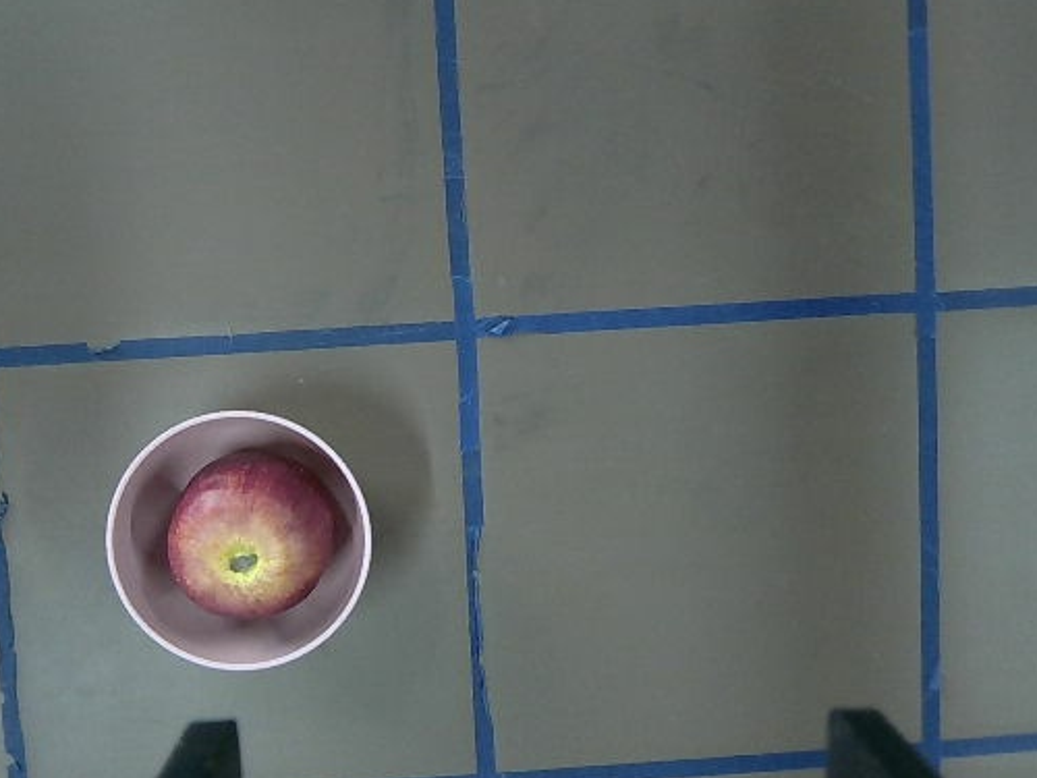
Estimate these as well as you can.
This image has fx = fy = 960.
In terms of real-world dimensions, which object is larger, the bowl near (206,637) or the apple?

The bowl

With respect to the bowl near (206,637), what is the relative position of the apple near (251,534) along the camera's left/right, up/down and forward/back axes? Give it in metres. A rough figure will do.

Right 0.03 metres, up 0.05 metres, back 0.03 metres

